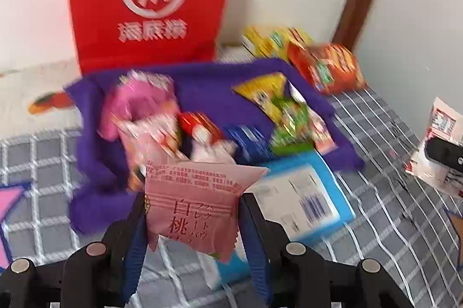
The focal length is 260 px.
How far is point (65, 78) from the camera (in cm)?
39.8
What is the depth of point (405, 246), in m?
0.245
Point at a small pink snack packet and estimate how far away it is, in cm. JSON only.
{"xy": [190, 199], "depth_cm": 10.7}
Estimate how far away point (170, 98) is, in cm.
33.2
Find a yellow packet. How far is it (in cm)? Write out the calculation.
Location: (263, 89)
Edge pixels: (255, 104), (280, 72)
Apparent span = √((280 - 255)² + (104 - 72)²) = 41 px
True span ≈ 5.9 cm
Distance = focal length × true span / apparent span = 260 × 5.9 / 41 = 37.4 cm
